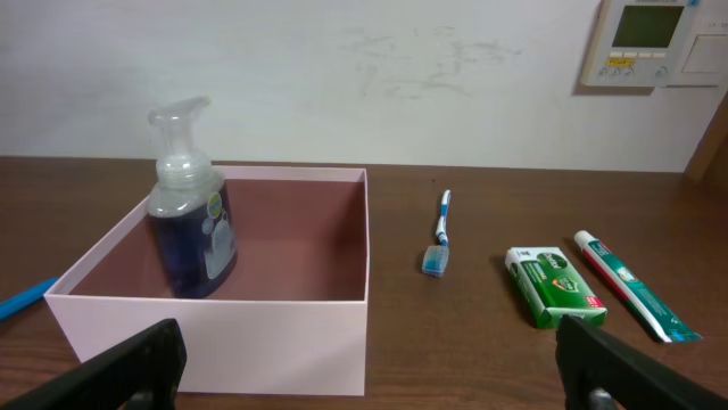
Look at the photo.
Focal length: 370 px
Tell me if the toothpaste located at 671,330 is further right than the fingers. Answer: Yes.
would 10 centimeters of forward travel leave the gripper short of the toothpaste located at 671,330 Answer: Yes.
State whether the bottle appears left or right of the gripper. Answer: left
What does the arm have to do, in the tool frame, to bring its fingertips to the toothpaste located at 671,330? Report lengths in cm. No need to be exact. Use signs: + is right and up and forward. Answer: [26, -15, 17]
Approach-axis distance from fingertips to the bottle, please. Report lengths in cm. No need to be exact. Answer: 20
